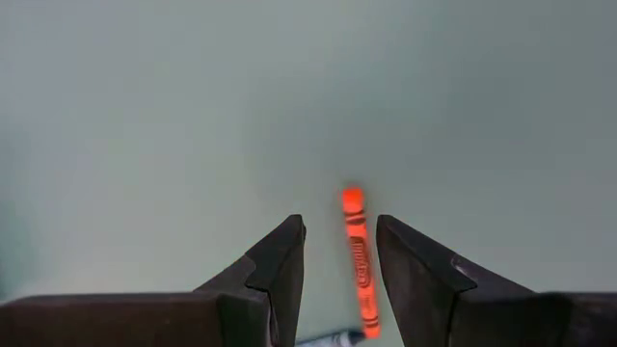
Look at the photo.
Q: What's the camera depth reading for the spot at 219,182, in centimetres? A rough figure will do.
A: 15
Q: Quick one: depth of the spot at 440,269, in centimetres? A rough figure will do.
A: 7
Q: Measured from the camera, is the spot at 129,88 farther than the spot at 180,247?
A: no
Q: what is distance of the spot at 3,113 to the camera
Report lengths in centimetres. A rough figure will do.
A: 16
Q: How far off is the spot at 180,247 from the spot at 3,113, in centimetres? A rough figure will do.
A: 11
